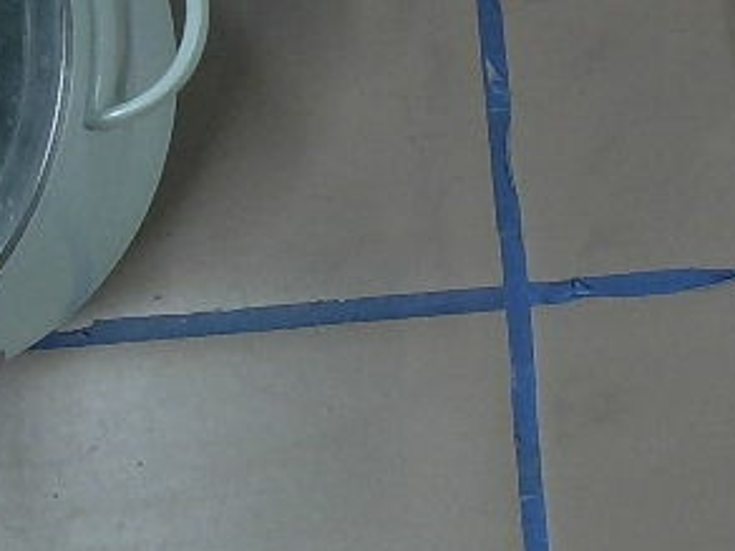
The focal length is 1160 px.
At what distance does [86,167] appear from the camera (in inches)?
14.65

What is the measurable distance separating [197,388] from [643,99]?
0.22m

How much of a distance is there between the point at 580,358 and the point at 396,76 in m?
0.14

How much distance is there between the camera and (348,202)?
18.84 inches

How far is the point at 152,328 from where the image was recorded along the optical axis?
489 millimetres

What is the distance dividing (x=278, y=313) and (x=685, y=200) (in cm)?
17.4

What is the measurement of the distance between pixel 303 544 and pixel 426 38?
21.5 centimetres

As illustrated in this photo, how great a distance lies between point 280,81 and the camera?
47.7 cm

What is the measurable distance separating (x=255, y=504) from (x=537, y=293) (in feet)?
0.48

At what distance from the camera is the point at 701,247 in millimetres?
466

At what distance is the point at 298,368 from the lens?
48.6 centimetres

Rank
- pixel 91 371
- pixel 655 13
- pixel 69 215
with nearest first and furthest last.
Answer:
pixel 69 215 < pixel 655 13 < pixel 91 371

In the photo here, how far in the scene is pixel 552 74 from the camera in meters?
0.47

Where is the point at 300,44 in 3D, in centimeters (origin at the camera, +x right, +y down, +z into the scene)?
(-2.6, -9.4, 47.5)

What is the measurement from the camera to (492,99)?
47.0cm

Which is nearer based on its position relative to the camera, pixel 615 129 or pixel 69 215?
pixel 69 215

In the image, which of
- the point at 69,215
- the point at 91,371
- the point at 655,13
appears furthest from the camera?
the point at 91,371

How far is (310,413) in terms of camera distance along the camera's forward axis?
19.17 inches

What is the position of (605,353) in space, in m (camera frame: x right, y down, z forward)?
(0.098, 0.032, 0.473)

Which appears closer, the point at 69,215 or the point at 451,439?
the point at 69,215

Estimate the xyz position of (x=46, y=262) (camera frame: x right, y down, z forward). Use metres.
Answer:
(-0.101, -0.004, 0.385)

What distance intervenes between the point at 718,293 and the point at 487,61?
0.441 feet
